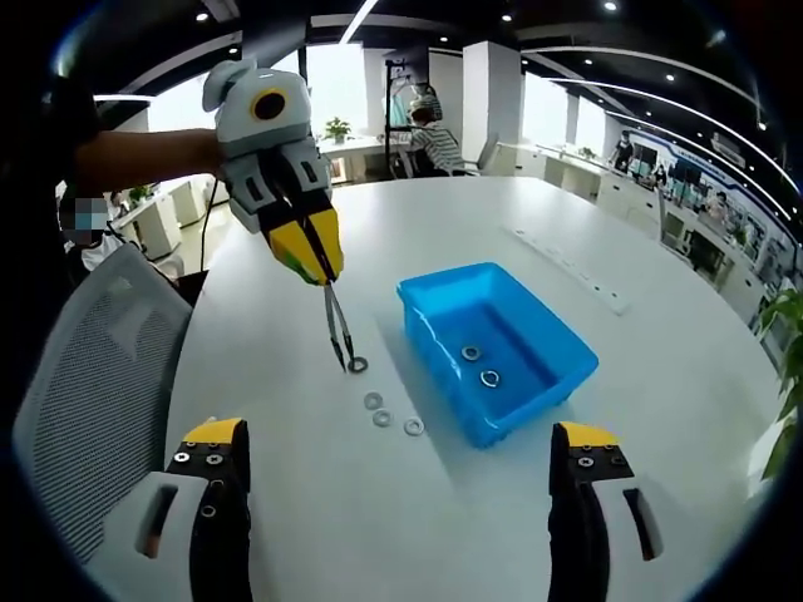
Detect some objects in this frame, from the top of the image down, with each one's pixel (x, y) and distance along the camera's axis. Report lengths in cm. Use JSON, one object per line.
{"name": "green potted plant", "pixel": [338, 129], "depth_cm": 250.9}
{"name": "gray mesh chair", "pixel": [488, 152], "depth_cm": 183.8}
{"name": "white power strip", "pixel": [612, 299], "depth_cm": 31.8}
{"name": "metal washer", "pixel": [469, 353], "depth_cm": 25.2}
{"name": "blue plastic bin", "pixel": [498, 355], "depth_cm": 24.9}
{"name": "metal washer", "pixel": [356, 365], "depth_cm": 24.5}
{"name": "metal washer", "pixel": [491, 379], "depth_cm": 22.6}
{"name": "metal washer", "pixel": [373, 400], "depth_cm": 21.5}
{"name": "metal washer", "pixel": [383, 418], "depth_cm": 20.2}
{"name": "metal washer", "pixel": [413, 427], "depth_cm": 19.6}

